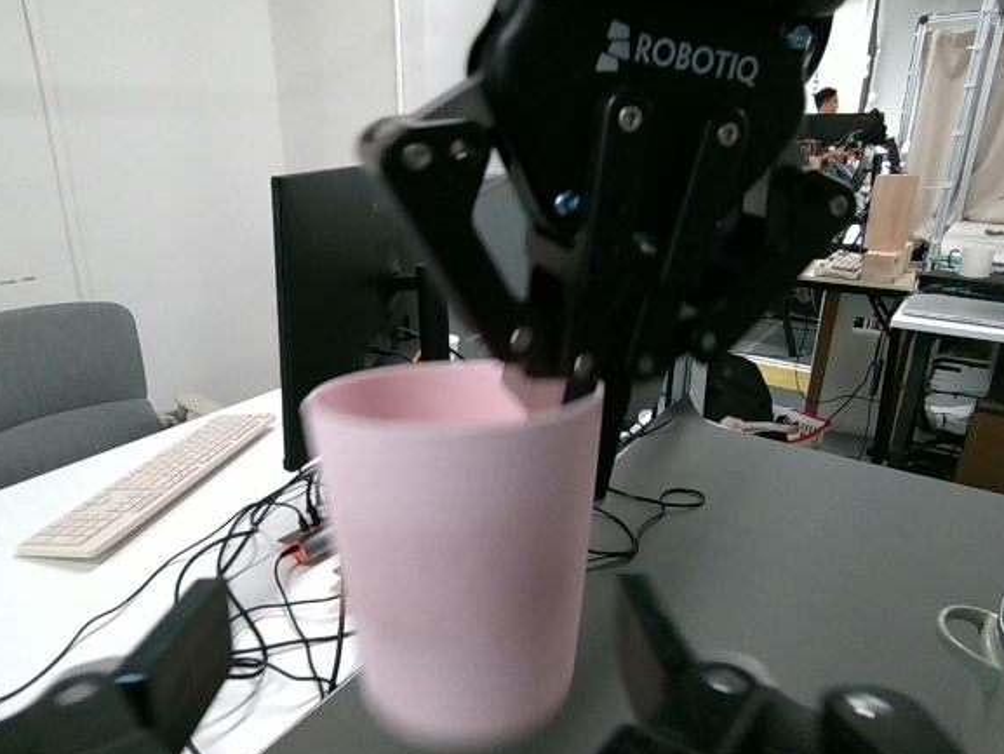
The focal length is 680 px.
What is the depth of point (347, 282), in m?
0.816
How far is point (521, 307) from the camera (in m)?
0.171
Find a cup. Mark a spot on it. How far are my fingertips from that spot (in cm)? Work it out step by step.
Where the fingertips would meet: pixel (426, 619), depth ≈ 16.4 cm
Cup: pixel (455, 568), depth ≈ 15.8 cm
Forward = object depth - fingertip depth = 15.8 - 16.4 = -0.6 cm
Right of the fingertips ≈ 0.7 cm
Down from the fingertips ≈ -1.4 cm
Total distance = √(forward² + right² + down²) = √((-0.6)² + 0.7² + (-1.4)²) = 1.7 cm
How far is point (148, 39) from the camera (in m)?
2.106
